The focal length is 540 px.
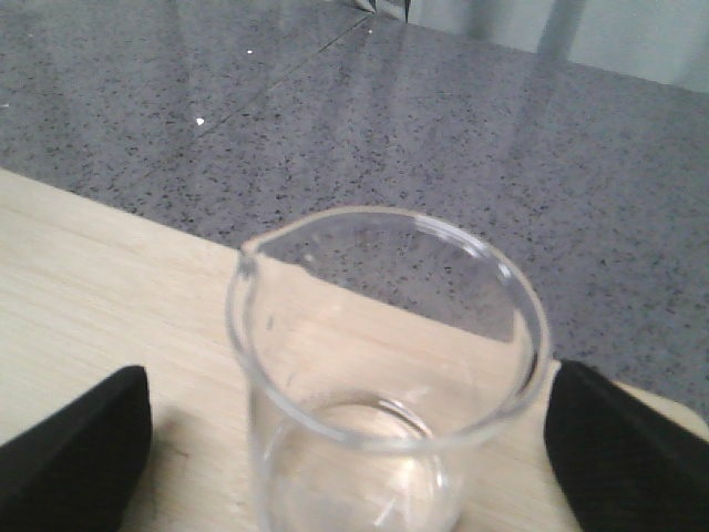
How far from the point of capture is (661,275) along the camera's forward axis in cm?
22.4

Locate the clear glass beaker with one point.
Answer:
(382, 367)

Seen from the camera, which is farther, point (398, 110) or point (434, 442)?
point (398, 110)

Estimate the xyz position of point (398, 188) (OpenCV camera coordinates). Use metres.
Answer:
(0.018, -0.030, 0.252)

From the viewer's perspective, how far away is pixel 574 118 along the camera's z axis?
33.5 centimetres

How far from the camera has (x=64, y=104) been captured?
276mm

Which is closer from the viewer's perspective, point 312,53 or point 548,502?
point 548,502

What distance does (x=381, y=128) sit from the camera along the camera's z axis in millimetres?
297

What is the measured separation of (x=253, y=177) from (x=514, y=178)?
0.421 feet

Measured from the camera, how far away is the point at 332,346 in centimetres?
15.2

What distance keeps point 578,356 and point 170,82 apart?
257mm

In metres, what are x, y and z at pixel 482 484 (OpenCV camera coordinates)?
(0.028, 0.053, 0.125)

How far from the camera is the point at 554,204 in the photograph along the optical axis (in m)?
0.257

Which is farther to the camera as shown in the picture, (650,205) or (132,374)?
(650,205)

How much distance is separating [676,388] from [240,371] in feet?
0.460

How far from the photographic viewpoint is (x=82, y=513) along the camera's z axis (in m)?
0.088

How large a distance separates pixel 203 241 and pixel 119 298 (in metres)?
0.033

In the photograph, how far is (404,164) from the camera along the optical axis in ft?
0.885
